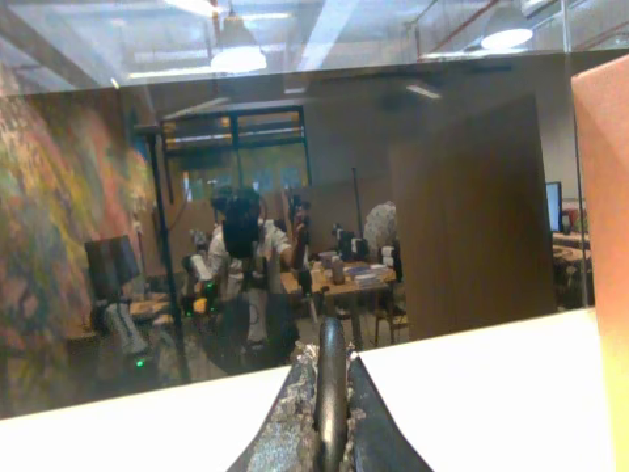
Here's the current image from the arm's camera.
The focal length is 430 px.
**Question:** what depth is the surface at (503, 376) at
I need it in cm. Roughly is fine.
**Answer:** Close to 66 cm.

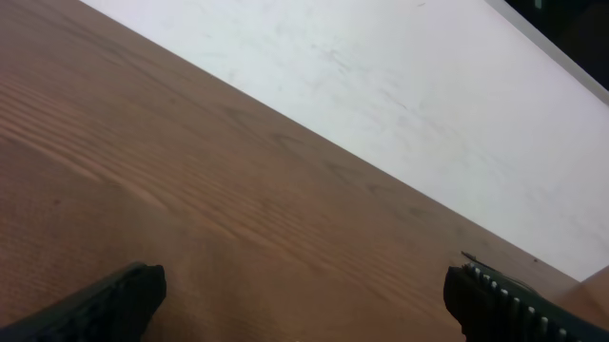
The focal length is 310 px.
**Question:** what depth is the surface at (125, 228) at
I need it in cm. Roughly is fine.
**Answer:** Close to 26 cm.

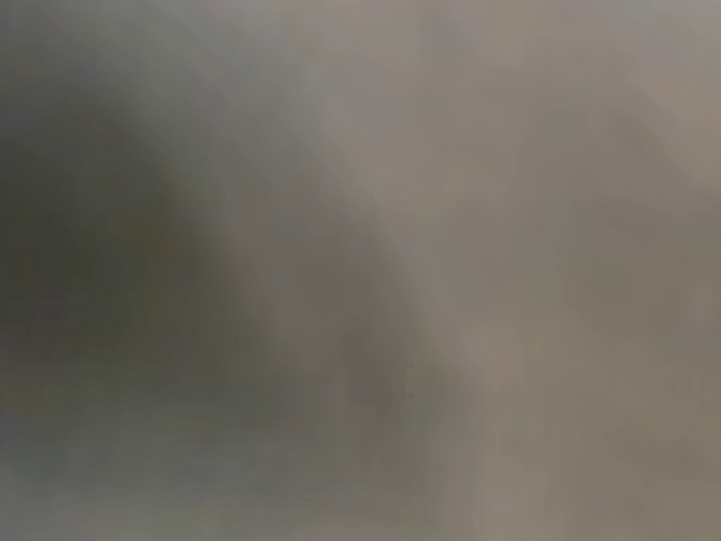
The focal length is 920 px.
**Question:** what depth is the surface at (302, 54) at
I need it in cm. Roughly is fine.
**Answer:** Close to 27 cm.

